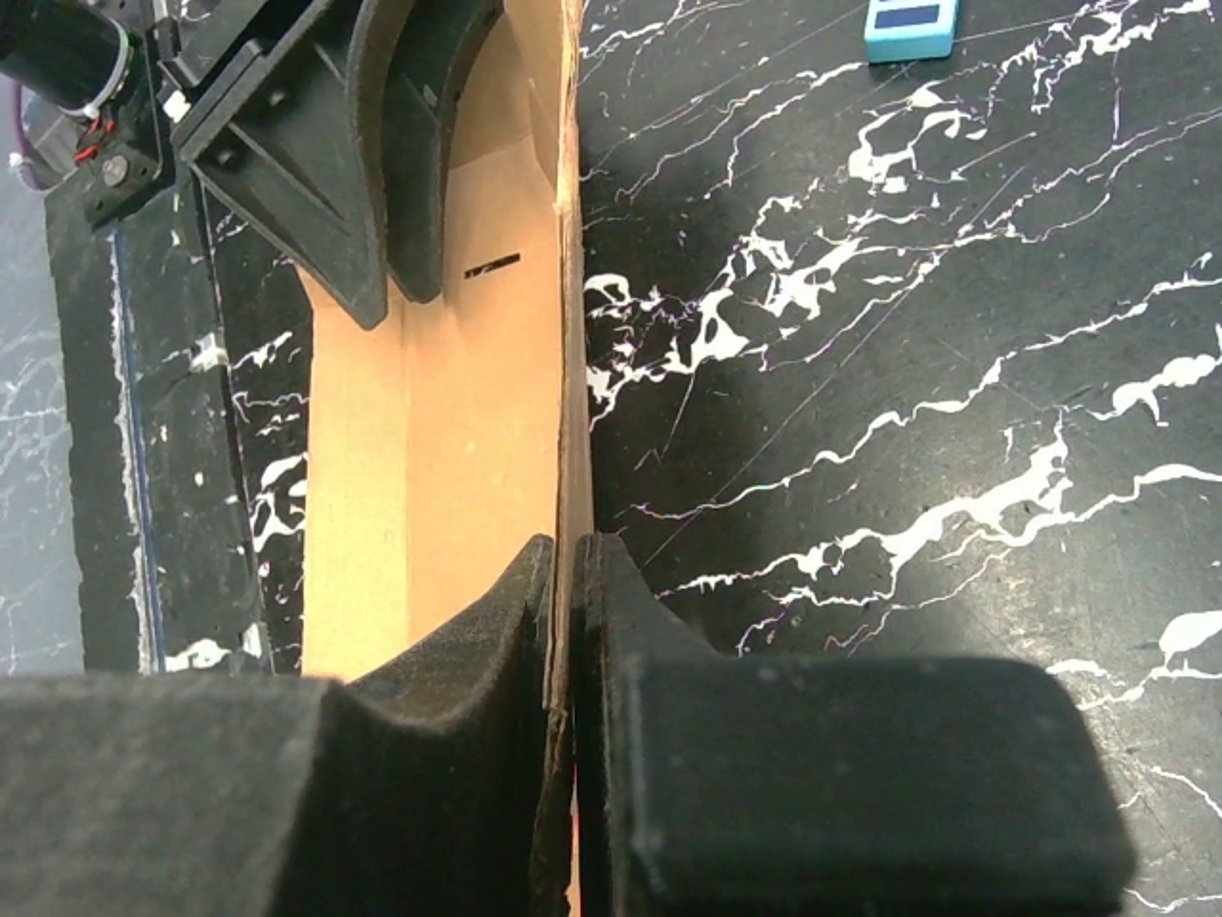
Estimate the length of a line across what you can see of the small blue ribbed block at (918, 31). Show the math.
Physical span ≈ 2.9 cm
Opposite edges: (865, 31), (953, 31)
Span in the image = 953 − 865 = 88 px
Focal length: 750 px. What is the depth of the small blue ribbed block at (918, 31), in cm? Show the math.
Distance = focal length × physical span ÷ span in the image = 750 × 2.9 ÷ 88 = 24.7 cm
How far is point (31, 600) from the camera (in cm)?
42.1
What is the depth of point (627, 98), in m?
0.319
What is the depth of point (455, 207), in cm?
34.3
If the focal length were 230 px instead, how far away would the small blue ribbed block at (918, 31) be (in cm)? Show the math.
Distance = focal length × physical span ÷ span in the image = 230 × 2.9 ÷ 88 = 7.6 cm
